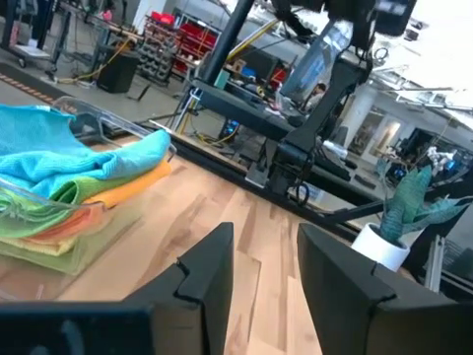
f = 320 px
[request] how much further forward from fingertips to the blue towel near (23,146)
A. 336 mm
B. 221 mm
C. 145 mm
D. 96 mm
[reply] B
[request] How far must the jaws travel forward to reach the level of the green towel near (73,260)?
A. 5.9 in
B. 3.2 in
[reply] A
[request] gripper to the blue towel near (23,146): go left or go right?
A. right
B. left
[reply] B
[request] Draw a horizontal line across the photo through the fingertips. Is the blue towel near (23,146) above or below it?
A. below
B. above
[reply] B
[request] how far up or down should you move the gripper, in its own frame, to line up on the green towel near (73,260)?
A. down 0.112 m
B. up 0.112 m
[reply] A
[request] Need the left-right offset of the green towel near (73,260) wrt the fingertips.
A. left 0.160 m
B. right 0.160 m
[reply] A
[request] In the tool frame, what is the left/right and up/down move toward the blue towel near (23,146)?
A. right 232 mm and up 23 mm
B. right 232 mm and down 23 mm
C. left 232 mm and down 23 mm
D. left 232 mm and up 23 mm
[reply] C
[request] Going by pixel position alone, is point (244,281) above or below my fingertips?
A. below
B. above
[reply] A
